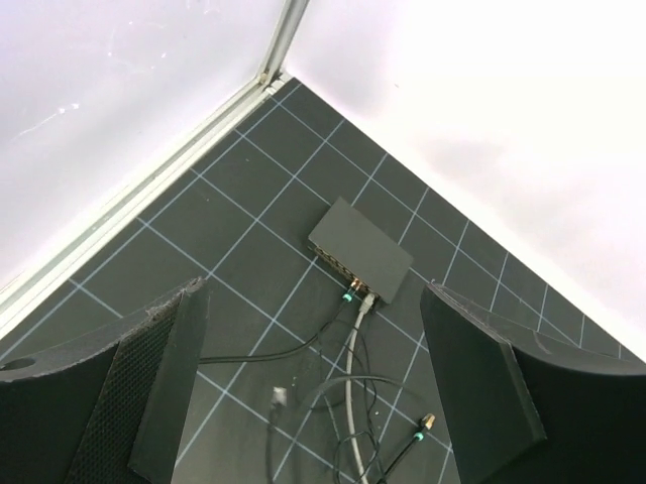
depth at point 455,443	11.5cm
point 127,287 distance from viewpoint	46.9cm
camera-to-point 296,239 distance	59.4cm
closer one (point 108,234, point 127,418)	point 127,418
